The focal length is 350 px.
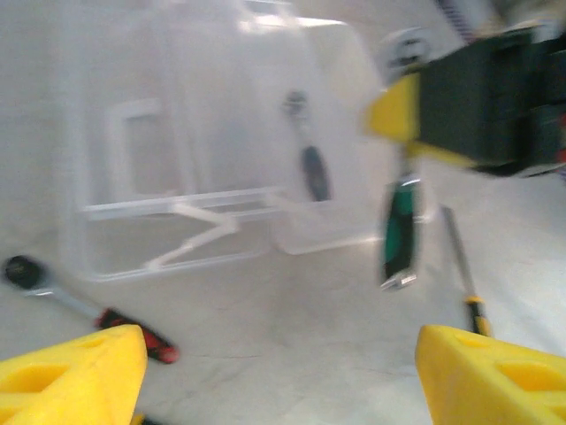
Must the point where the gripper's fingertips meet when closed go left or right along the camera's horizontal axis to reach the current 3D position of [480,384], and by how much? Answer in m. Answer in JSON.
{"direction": "right", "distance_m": 0.038}

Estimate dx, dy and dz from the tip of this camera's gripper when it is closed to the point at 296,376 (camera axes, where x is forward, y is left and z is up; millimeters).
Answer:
(210, -16, -108)

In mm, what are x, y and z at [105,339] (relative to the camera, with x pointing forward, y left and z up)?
(80, 40, -29)

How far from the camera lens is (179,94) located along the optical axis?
38.9 centimetres

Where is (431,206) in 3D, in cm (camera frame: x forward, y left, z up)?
(43.4, -19.2, 0.9)

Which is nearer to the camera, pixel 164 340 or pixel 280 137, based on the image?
pixel 164 340

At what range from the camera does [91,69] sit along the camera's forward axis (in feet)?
1.212

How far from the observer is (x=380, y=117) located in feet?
0.644

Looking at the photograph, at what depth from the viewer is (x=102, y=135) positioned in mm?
341

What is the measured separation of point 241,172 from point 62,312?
0.205 metres

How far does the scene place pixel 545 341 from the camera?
40.1cm

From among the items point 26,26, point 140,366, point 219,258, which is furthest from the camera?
point 26,26

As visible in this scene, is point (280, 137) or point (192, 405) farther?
point (280, 137)

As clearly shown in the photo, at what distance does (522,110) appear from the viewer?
0.159 metres

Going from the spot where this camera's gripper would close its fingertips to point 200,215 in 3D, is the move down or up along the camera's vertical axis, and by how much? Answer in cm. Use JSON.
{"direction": "up", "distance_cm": 3.4}

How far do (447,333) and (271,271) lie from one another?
0.260m

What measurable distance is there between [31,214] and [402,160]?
0.979 ft

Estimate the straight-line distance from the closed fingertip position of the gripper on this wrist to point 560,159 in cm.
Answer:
13.2

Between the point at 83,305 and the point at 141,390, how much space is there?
0.082m

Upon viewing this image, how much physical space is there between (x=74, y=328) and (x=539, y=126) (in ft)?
1.049

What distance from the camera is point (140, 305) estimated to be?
0.948ft

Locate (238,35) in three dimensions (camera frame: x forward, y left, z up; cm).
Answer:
(45.9, 5.3, 23.6)

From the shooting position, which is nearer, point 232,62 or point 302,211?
point 302,211

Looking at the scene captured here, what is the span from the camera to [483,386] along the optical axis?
0.065 m

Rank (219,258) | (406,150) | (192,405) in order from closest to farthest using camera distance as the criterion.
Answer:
1. (406,150)
2. (192,405)
3. (219,258)

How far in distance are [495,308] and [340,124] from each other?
0.940 feet

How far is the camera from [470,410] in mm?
70
